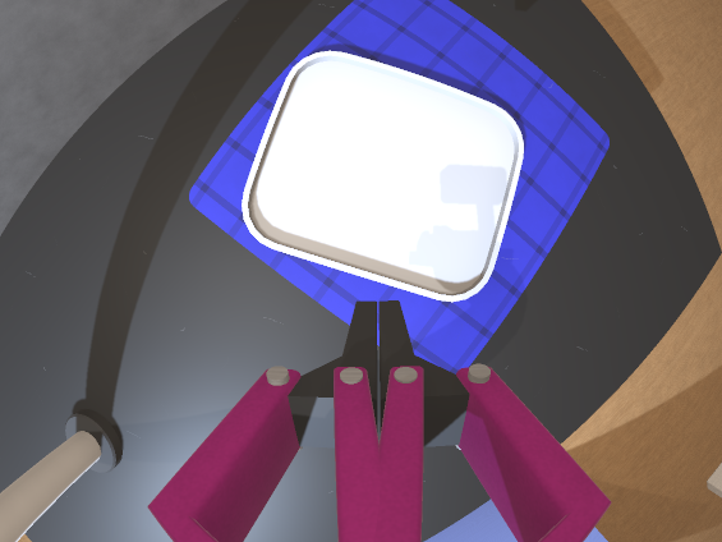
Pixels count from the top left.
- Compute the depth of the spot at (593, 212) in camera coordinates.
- About 14.3 in
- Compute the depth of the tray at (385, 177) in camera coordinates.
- About 13.7 in
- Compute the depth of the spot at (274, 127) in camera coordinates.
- About 13.2 in
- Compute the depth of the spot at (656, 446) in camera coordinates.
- About 51.3 in
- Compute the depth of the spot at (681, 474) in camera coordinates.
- About 52.7 in
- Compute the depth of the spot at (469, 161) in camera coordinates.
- About 13.8 in
